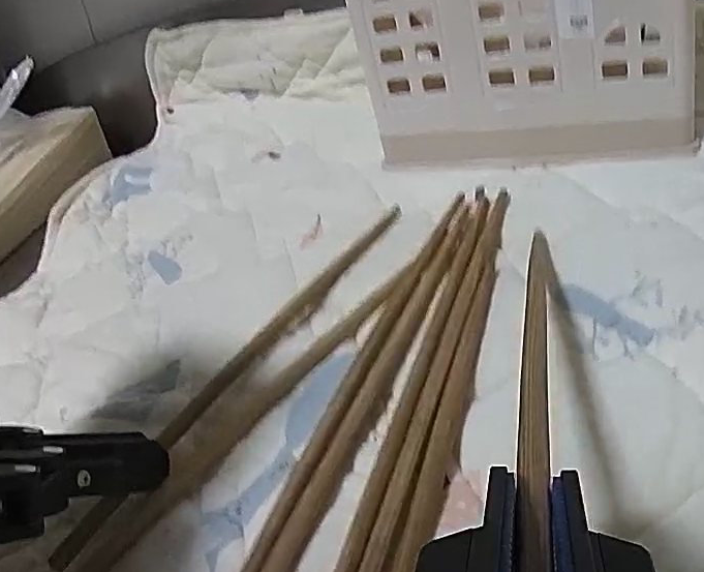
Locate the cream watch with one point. No cream watch in view
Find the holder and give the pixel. 527,61
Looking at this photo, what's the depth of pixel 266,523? 0.194 m
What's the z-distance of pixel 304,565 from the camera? 0.181 m
